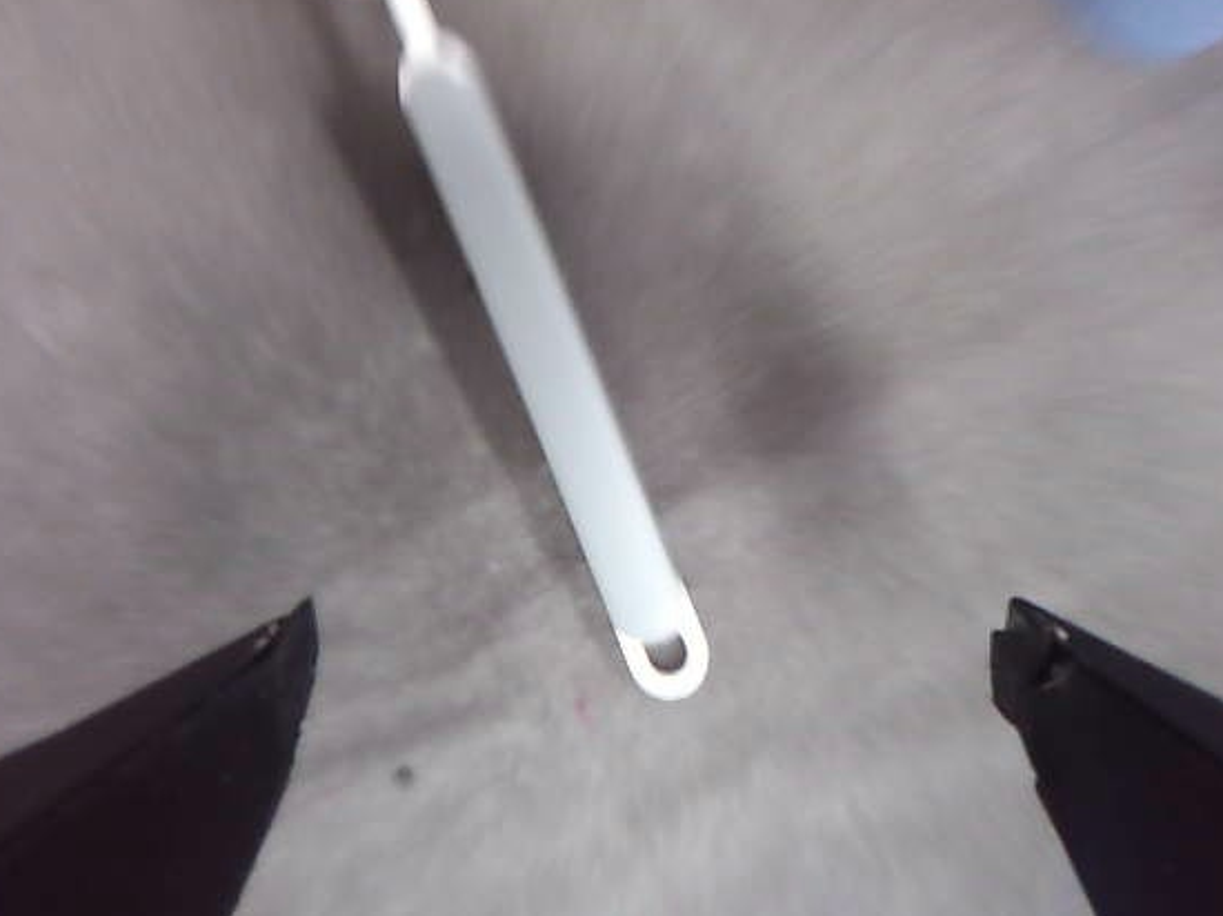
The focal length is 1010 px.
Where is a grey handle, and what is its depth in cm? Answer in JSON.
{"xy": [537, 343], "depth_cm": 25.0}
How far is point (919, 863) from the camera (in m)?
0.24
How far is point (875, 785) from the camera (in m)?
0.25
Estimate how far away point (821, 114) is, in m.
0.28
